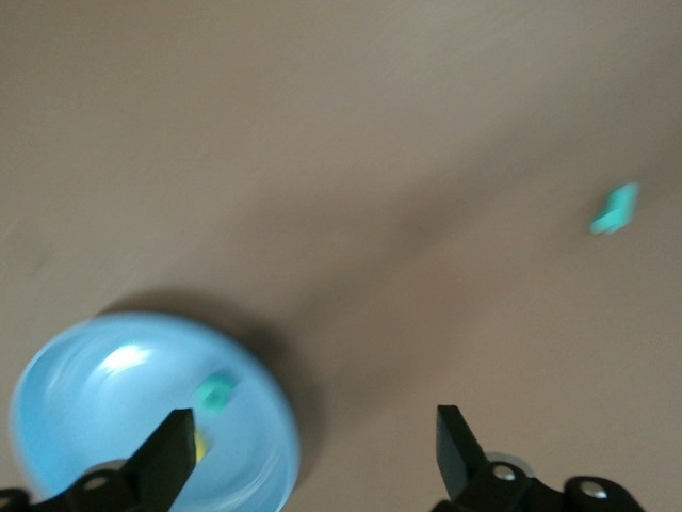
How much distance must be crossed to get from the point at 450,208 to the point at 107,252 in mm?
222

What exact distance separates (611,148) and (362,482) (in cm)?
28.0

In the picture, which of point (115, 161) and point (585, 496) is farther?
point (115, 161)

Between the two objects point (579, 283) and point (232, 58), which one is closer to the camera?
point (232, 58)

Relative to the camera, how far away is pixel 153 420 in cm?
29.8

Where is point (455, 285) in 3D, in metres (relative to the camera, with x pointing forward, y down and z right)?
(0.262, 0.016, 0.071)

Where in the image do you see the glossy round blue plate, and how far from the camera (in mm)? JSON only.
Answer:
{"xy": [97, 405], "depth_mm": 297}

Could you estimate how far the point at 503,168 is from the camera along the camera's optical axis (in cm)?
24.1

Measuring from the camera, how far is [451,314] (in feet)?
0.880

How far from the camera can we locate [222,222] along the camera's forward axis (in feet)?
0.851

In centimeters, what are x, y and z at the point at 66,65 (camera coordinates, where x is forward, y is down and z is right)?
(23.8, -11.4, -16.2)

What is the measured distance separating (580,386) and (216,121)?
0.291 meters

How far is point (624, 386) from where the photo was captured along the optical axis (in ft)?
0.904

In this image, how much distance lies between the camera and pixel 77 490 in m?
0.101

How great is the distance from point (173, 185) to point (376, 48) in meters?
0.145

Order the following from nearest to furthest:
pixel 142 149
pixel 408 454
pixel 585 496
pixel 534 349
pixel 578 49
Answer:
pixel 585 496 → pixel 578 49 → pixel 142 149 → pixel 534 349 → pixel 408 454

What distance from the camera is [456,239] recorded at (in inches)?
10.00

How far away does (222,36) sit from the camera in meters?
0.229
